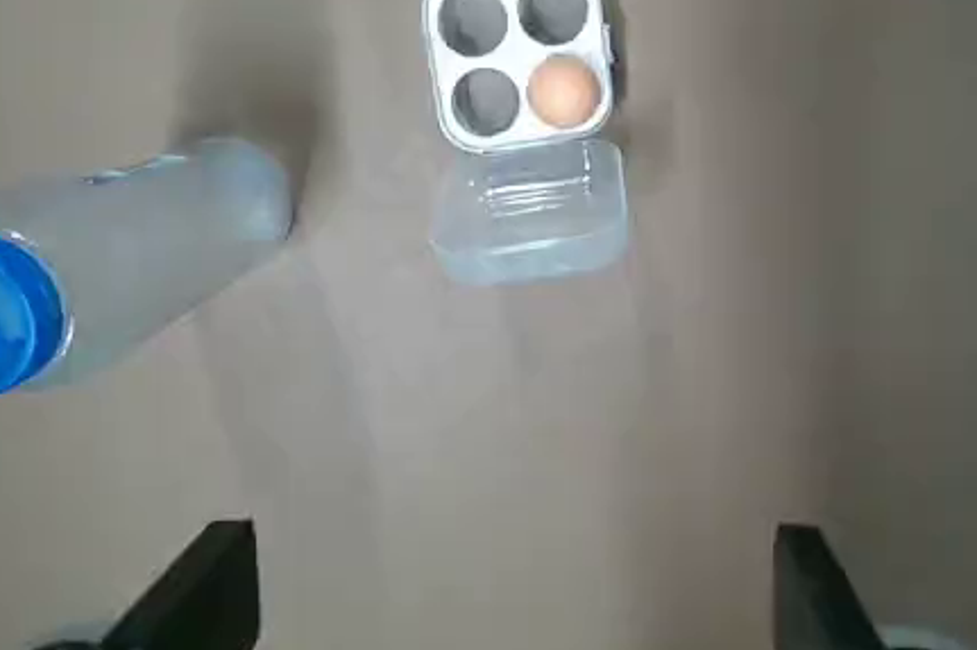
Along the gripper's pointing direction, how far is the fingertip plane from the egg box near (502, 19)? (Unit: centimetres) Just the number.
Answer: 38.1
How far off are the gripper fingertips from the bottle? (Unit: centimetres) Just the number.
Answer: 27.0
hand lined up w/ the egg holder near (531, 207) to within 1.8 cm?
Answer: no
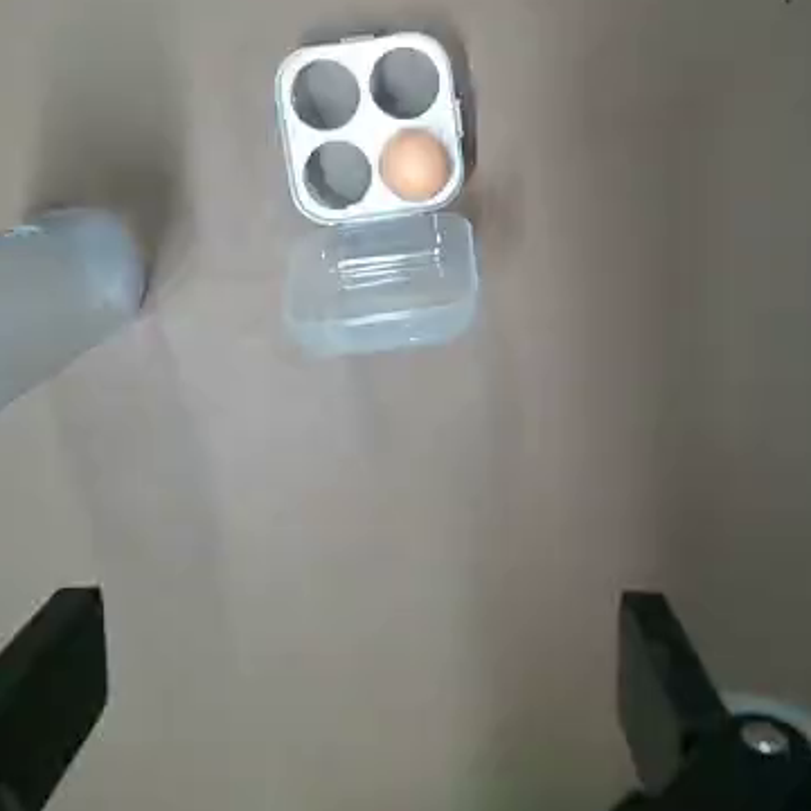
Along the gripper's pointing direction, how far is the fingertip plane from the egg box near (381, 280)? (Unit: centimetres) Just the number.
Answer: 38.4
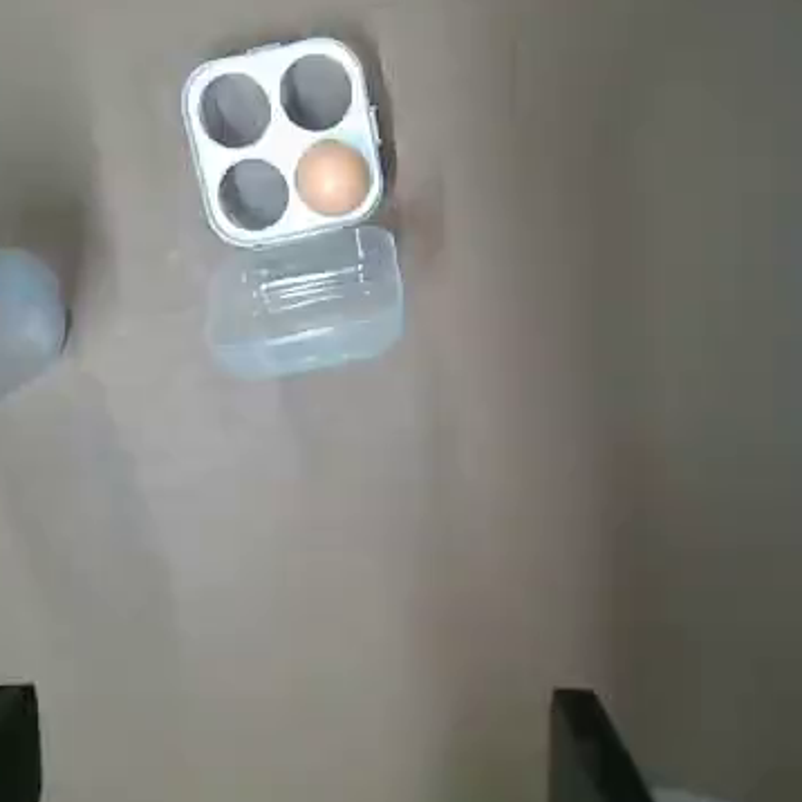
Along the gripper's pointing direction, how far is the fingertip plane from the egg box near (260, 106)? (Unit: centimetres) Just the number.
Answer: 36.6
